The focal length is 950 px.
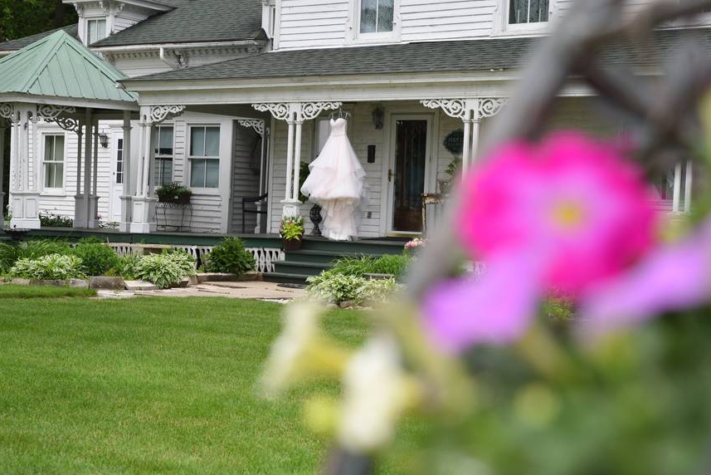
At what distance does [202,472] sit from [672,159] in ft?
15.5

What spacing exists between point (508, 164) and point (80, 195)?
21.0m

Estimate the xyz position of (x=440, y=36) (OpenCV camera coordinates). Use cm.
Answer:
(154, -361, 1715)

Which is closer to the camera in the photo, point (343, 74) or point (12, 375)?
point (12, 375)

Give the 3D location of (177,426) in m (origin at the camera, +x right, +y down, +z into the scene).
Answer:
(-1.12, 1.19, 6.01)

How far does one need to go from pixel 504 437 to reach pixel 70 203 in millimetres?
26020

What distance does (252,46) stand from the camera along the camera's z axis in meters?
20.8

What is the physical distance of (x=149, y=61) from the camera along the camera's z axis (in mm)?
23063

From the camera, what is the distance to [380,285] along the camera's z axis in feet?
42.9

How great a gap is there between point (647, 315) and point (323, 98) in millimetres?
16045

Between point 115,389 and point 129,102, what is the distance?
13.2 metres

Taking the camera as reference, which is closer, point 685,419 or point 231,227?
point 685,419

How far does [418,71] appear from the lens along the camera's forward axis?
49.3 feet

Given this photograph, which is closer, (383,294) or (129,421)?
(129,421)

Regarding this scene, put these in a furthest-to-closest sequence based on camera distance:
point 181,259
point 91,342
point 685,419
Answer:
point 181,259 > point 91,342 > point 685,419

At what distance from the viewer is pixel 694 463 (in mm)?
406

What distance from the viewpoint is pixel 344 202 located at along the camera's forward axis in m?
16.4

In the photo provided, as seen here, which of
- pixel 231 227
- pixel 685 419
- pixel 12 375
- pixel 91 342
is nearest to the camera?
pixel 685 419

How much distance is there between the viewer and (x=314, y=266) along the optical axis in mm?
16009

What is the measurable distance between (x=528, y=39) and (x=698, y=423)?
54.2 ft

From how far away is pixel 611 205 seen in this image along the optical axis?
49 cm

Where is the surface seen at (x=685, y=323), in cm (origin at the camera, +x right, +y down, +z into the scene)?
(16, 4, 46)

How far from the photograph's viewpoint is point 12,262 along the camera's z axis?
51.4 ft
